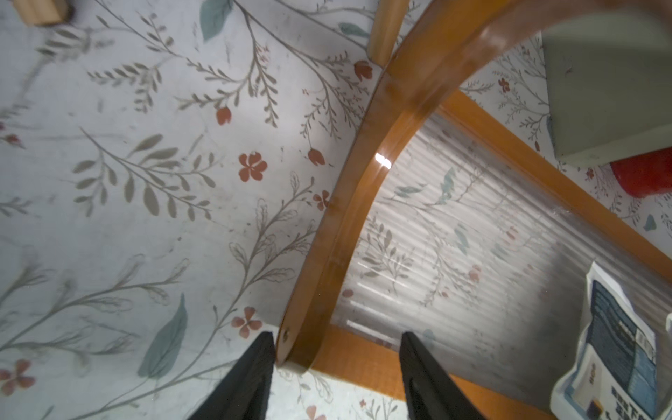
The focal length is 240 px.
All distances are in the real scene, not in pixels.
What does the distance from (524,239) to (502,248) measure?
0.094 ft

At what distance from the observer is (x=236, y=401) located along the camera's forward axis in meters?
0.063

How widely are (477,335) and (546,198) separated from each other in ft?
0.465

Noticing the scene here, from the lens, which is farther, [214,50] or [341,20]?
[341,20]

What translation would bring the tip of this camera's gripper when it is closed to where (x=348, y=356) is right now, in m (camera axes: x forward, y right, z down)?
(0.020, 0.006, 0.017)

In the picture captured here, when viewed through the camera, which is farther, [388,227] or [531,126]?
[531,126]

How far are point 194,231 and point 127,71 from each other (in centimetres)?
8.5

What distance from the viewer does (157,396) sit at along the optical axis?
108 millimetres

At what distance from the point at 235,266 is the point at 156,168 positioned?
61mm

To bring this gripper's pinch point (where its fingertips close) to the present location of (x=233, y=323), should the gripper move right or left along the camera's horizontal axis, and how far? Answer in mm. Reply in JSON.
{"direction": "left", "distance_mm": 53}

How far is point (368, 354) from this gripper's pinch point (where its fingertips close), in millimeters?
35

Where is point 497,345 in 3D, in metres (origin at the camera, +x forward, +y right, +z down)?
(0.177, 0.123, 0.096)

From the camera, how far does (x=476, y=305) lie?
0.176m

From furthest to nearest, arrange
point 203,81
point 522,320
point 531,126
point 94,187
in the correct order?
point 531,126 → point 522,320 → point 203,81 → point 94,187

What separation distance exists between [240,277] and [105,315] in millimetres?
58

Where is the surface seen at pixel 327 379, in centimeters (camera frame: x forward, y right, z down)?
(13.4, -0.5, 9.1)

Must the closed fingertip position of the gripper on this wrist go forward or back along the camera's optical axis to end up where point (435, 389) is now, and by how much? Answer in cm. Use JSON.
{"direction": "back", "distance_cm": 3.0}

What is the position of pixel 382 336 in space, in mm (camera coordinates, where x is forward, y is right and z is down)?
(148, 30, 75)

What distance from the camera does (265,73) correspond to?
146 mm

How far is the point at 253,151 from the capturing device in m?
0.137

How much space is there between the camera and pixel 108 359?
0.104m

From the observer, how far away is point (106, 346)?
0.105 m

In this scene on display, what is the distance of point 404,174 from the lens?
0.558 ft

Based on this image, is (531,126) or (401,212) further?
(531,126)

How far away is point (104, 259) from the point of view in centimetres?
10.8

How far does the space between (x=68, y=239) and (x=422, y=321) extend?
0.196 metres

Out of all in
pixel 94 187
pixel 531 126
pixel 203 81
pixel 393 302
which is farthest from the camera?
pixel 531 126
